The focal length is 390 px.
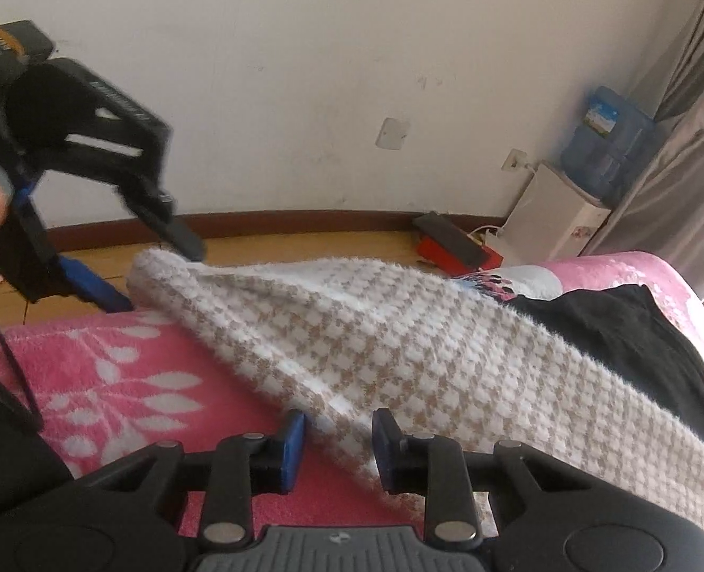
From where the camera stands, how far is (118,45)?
1.724 feet

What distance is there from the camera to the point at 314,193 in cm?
98.7

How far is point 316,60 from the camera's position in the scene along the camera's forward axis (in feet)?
2.37

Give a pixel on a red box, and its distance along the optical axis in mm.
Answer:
(439, 255), 1126 mm

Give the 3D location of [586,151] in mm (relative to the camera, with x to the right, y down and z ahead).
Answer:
(768, -463, 1085)

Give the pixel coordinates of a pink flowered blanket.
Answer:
(132, 374)

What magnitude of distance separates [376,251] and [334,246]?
0.12m

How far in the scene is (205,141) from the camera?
0.76 meters

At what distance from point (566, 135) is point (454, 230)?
56.5 centimetres

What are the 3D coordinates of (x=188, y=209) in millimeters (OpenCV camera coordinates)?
(-383, -186, 863)

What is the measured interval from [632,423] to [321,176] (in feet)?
2.91

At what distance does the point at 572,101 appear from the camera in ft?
3.45

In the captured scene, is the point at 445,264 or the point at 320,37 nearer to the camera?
the point at 320,37

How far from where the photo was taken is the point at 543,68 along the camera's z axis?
927 mm

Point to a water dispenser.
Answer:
(556, 216)

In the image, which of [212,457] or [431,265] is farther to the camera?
[431,265]

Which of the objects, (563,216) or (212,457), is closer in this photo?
(212,457)

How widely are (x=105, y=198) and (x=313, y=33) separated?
0.58 metres

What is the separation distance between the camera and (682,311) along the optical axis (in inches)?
14.68

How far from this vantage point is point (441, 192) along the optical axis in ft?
3.80

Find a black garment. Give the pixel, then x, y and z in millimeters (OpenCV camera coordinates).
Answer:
[635,343], at (227, 39, 254)
